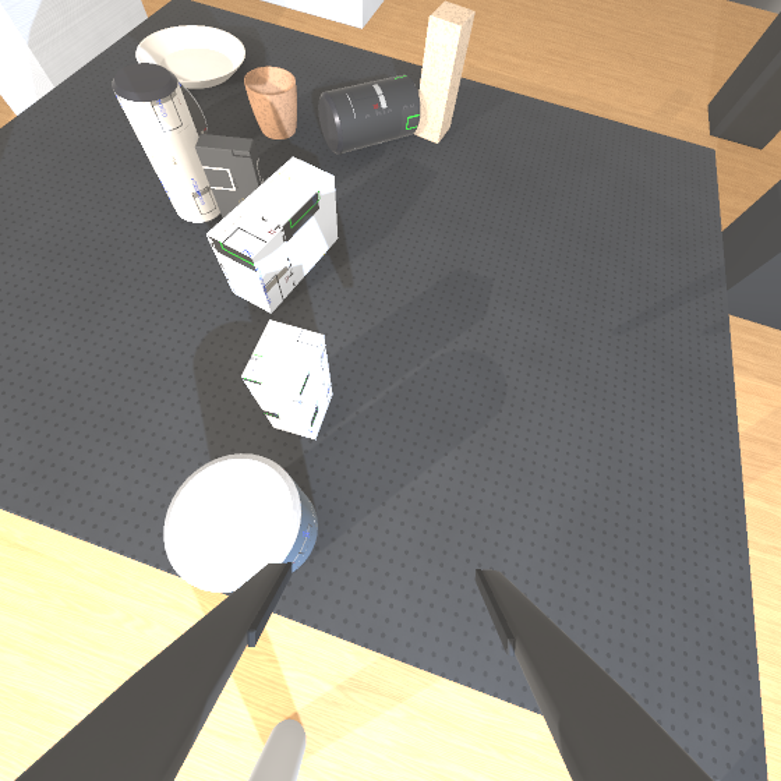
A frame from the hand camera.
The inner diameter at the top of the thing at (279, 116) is 2.4 inches.
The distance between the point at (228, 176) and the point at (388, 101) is 9.2 inches.
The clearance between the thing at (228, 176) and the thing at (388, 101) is 5.0 inches.
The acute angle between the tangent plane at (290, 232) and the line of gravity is 1 degree.
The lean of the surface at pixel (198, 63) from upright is 90 degrees.
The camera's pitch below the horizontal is 65 degrees.
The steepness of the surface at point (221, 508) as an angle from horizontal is 0 degrees.
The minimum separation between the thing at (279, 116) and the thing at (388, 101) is 1.2 inches.
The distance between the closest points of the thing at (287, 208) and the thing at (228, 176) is 1.1 inches.
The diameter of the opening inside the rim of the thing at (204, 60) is 5.7 inches.
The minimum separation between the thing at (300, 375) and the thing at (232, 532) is 1.8 inches.
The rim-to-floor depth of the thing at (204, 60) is 0.7 inches.
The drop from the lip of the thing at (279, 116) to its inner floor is 2.2 inches.
